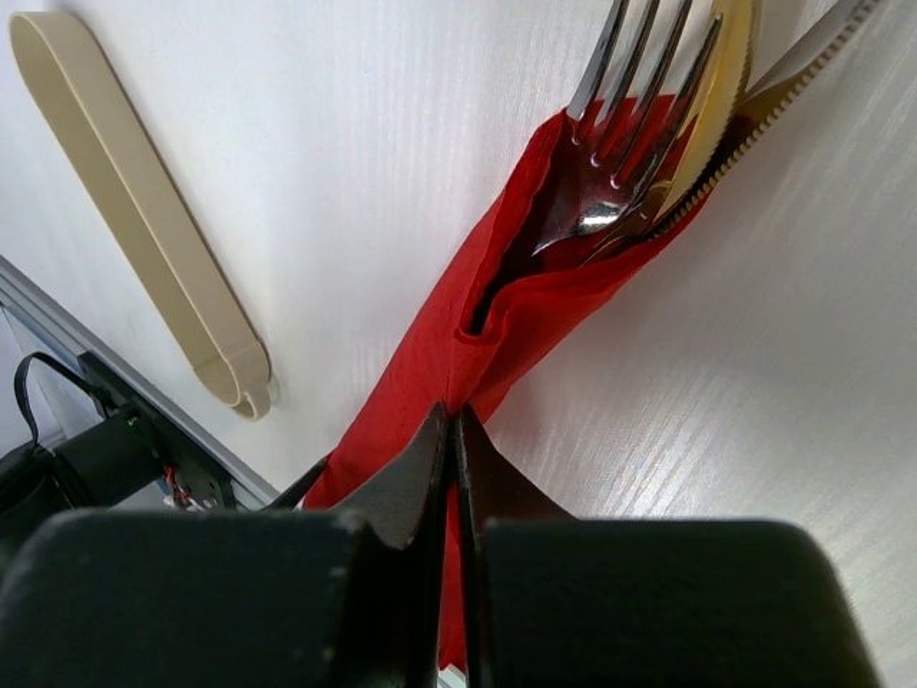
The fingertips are 3.7cm off the table.
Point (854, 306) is 0.0cm above the table.
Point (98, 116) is 1.5cm above the table.
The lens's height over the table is 12.6cm.
